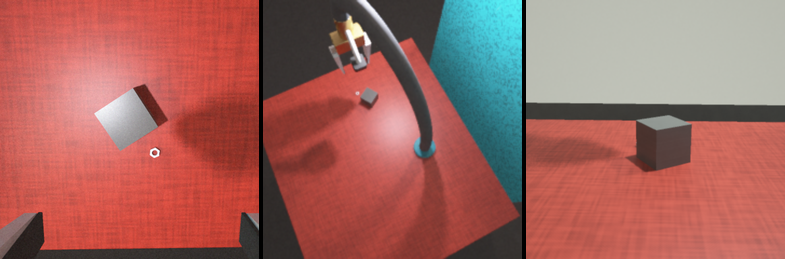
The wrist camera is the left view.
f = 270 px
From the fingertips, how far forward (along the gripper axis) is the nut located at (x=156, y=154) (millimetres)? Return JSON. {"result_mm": 265}
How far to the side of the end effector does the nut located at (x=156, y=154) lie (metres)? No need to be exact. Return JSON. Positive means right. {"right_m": 0.02}
